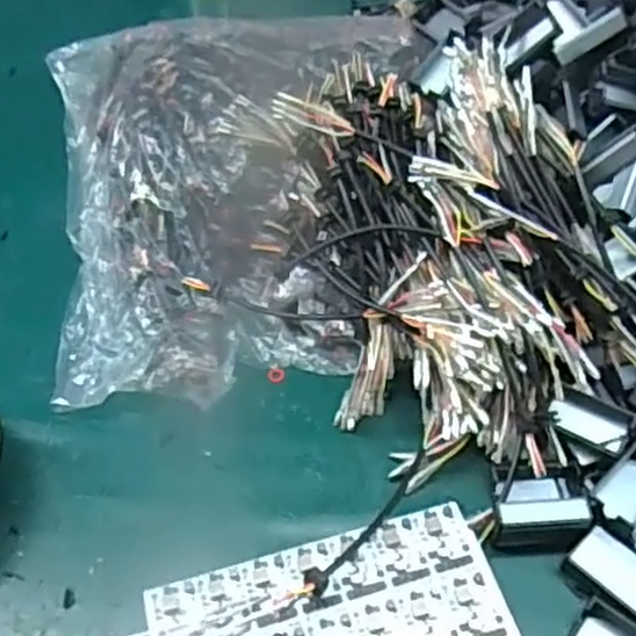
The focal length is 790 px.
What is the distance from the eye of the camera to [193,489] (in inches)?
19.08

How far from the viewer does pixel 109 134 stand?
0.606 metres

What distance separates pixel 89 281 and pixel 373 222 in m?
0.209

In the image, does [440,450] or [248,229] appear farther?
[248,229]

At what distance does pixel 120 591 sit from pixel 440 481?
198 millimetres

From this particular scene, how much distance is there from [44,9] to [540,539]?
715 millimetres

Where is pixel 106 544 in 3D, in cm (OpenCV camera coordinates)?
(-12.4, 13.3, 46.2)

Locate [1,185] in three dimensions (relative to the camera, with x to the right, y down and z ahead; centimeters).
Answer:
(-25.9, -10.9, 64.0)

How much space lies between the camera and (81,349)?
21.15 inches

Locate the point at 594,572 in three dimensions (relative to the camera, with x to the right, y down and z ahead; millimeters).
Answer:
(151, 139, 437)

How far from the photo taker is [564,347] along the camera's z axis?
45.5cm

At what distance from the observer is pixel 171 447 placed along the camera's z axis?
0.499 meters

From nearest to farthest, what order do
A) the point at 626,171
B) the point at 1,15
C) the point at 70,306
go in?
1. the point at 626,171
2. the point at 70,306
3. the point at 1,15

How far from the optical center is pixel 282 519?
473mm

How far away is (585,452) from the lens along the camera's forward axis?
47.9 cm

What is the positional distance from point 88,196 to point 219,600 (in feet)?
1.081

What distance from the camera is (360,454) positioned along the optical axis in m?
0.500

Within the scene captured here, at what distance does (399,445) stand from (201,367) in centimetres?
13.8

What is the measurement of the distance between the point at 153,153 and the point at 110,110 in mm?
71

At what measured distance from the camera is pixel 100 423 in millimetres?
508

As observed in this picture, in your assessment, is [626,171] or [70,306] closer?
[626,171]

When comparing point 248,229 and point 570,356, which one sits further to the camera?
point 248,229

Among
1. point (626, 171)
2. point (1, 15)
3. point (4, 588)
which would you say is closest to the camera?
point (4, 588)
